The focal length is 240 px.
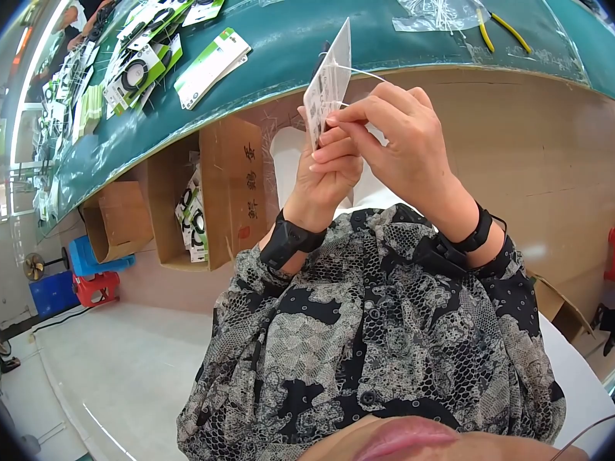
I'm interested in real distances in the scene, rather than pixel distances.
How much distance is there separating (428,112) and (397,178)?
0.07 meters

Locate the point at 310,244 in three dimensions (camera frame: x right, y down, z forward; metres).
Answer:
(0.004, 0.018, 0.306)

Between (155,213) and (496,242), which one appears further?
(155,213)

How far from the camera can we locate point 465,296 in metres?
0.21

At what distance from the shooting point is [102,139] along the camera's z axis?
532mm

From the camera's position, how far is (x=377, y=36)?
0.28 meters

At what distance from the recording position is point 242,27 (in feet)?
1.10

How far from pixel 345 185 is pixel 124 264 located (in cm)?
200.5

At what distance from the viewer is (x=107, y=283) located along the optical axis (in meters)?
1.80

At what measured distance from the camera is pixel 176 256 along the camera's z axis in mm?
925

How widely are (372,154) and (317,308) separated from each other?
0.538ft

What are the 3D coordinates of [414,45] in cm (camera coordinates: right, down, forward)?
(17.3, -30.2, 26.7)

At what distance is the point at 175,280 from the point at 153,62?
1601 mm

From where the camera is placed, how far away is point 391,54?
0.927 feet

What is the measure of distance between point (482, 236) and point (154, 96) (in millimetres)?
716

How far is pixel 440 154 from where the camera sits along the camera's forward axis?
0.557 feet

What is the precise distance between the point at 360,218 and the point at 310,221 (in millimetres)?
139

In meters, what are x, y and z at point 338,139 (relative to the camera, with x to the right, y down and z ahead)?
(0.030, -0.088, 0.215)

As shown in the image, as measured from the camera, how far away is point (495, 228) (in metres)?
0.23
